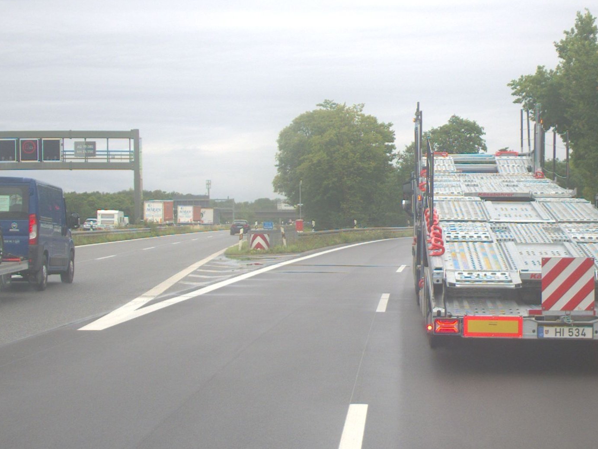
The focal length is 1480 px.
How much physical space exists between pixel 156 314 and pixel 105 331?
130 inches

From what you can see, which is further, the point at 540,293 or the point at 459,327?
the point at 540,293

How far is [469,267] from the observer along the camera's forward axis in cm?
1488

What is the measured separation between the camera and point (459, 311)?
13370mm

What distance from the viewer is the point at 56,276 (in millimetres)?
32249

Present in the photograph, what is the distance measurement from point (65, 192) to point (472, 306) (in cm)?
1760

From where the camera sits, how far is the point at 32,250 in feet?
91.0

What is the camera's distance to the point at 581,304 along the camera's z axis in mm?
13138

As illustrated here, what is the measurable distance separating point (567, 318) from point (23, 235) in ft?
54.1

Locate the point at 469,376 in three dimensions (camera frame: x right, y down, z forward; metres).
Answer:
(1.54, 1.36, 13.37)

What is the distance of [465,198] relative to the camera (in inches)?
876

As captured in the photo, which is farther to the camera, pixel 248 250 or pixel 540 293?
pixel 248 250

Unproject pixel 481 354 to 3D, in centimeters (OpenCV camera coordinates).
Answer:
(164, 116, 1335)

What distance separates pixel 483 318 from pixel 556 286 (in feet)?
2.44

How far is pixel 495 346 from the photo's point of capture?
13317 millimetres

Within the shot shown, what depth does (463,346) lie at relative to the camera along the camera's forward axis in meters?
13.4

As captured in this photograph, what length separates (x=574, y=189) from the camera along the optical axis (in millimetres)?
23799

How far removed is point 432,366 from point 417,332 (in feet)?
1.26

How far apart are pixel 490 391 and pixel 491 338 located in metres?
0.47

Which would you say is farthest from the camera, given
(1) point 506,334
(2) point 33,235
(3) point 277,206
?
(3) point 277,206

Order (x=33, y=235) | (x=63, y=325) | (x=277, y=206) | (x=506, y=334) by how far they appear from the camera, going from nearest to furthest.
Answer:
1. (x=506, y=334)
2. (x=63, y=325)
3. (x=33, y=235)
4. (x=277, y=206)

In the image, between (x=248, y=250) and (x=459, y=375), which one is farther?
(x=248, y=250)

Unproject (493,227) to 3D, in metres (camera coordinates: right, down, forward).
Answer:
(2.39, 0.04, 18.23)
